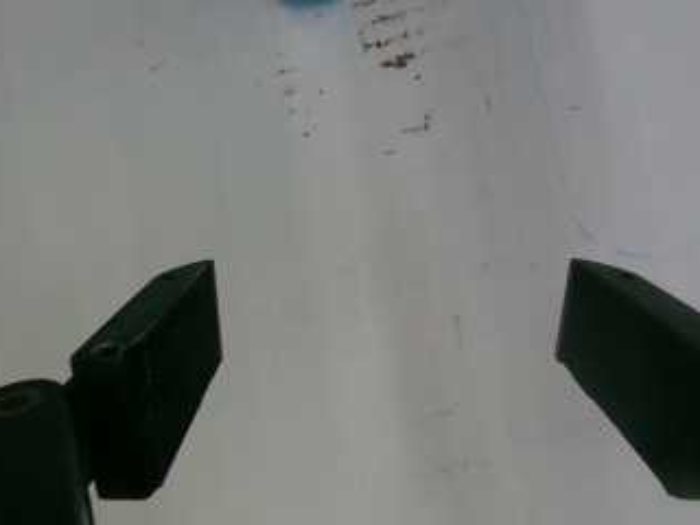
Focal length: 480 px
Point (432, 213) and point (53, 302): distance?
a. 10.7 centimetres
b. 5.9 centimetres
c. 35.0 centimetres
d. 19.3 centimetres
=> d
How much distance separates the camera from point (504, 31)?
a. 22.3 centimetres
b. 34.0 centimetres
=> a
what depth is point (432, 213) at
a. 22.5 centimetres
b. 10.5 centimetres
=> a
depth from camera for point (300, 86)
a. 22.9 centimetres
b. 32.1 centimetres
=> a
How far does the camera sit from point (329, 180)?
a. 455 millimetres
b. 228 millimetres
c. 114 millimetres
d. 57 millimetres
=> b
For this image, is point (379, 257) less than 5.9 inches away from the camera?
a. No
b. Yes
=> a
